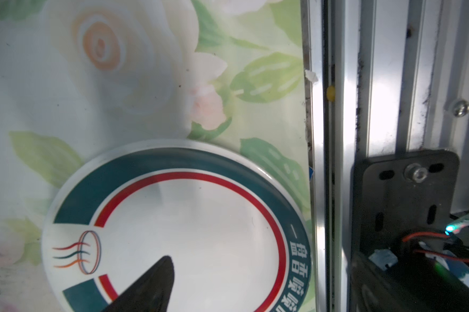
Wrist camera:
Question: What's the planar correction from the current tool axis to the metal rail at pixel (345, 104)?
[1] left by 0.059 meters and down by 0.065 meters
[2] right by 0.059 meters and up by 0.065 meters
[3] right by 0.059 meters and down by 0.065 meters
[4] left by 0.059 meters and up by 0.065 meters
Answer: 2

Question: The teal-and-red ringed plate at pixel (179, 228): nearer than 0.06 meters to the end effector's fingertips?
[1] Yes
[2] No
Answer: 2

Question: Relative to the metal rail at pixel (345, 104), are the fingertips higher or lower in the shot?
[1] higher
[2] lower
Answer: 2

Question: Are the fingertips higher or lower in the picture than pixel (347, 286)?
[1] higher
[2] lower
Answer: 1

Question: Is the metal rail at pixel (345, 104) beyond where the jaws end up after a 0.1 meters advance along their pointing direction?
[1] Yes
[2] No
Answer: 2

